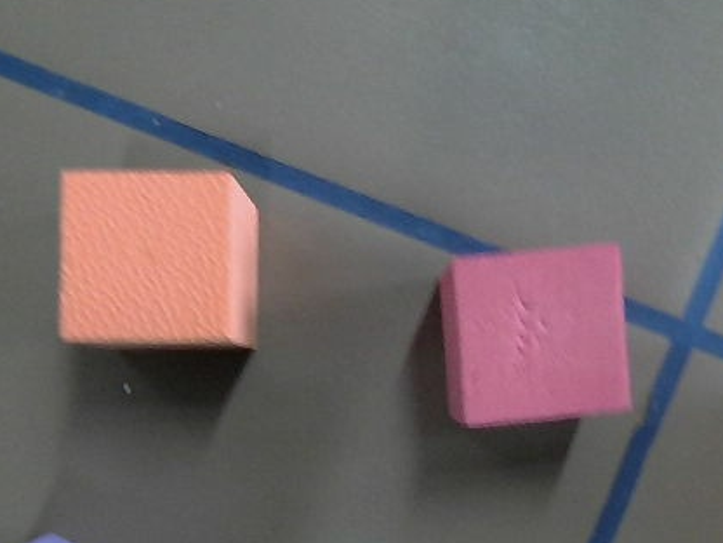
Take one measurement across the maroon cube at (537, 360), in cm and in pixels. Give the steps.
Real size ≈ 6.1 cm
Endpoints: (528, 251), (542, 421)
Size in pixels = sqrt((542 - 528)^2 + (421 - 251)^2) = 171 px
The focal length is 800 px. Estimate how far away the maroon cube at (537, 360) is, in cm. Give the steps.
Distance = focal length * real size / size in pixels = 800 * 6.1 / 171 = 28.5 cm
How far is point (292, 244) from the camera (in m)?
0.34
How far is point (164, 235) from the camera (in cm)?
28.3
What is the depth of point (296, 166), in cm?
34.3
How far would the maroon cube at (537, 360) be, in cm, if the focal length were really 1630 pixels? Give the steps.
Distance = focal length * real size / size in pixels = 1630 * 6.1 / 171 = 58.1 cm
